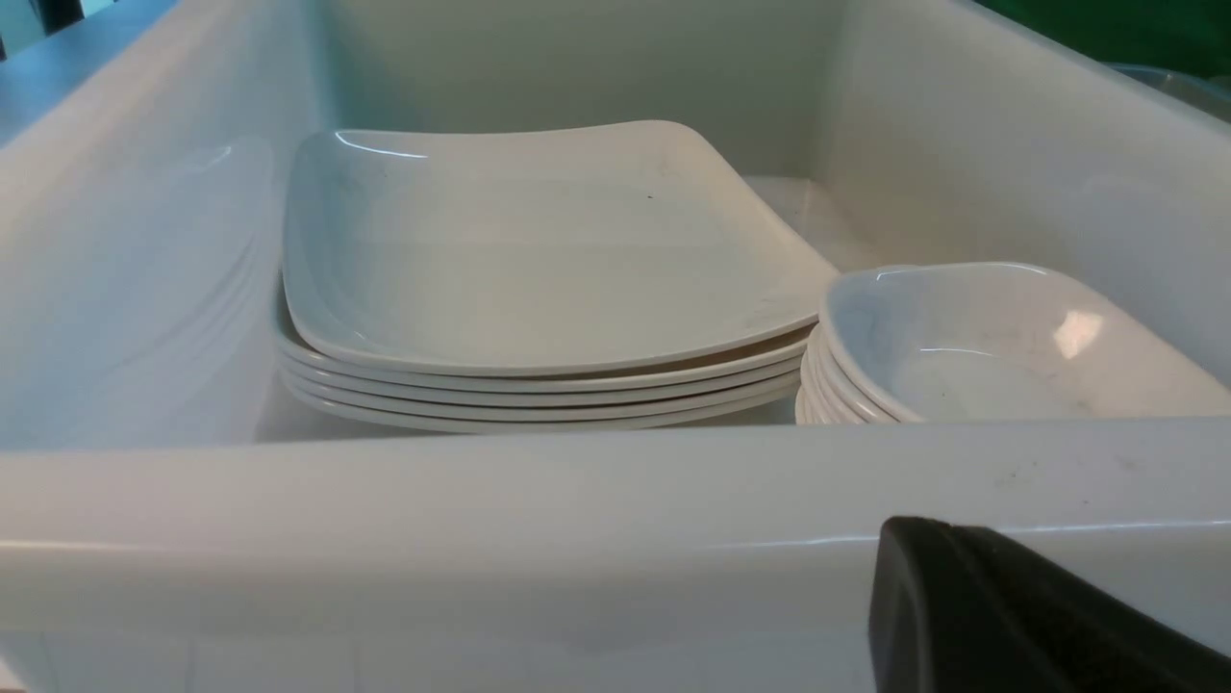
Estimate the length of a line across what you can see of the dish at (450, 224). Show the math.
True size: about 24.3 cm
Edge pixels: (284, 258), (805, 241)
Apparent size = sqrt((805 - 284)^2 + (258 - 241)^2) = 521 px
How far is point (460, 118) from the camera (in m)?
0.56
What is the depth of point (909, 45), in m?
0.49
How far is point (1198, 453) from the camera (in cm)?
15.2
